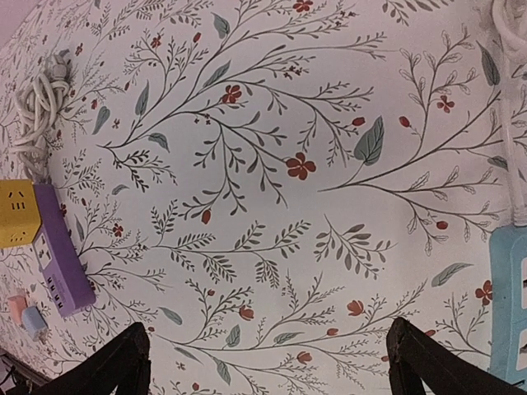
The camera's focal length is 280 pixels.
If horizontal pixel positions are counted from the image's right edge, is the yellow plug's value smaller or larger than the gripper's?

Larger

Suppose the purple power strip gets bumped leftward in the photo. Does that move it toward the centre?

No

